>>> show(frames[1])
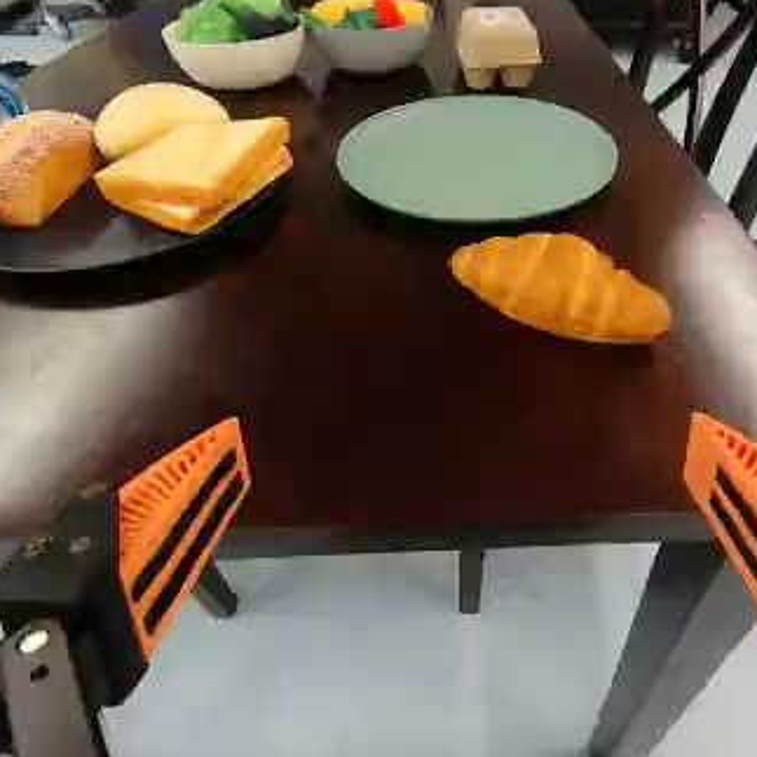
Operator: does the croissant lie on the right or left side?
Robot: right
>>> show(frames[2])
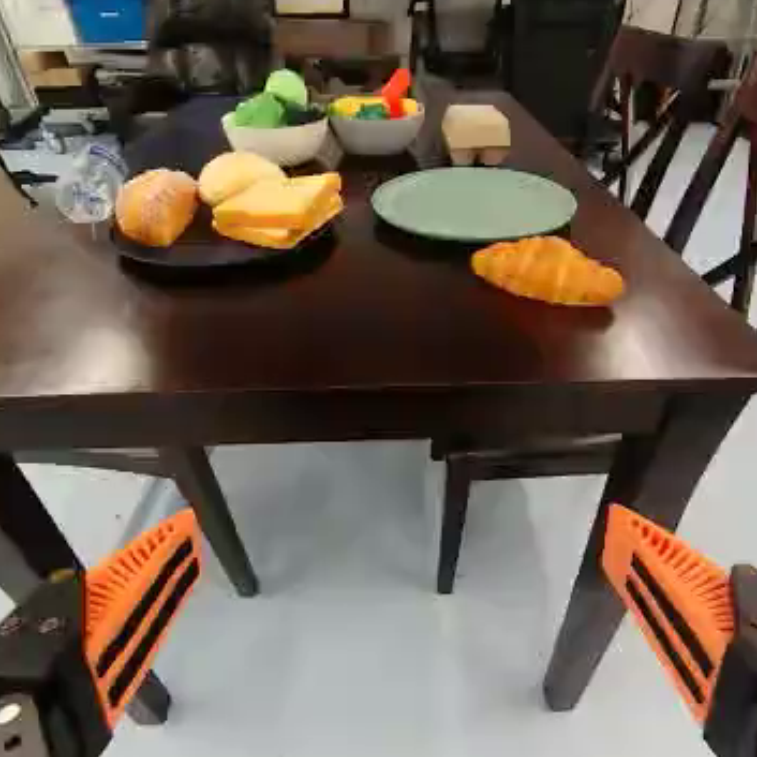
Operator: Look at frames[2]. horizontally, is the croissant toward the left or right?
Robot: right
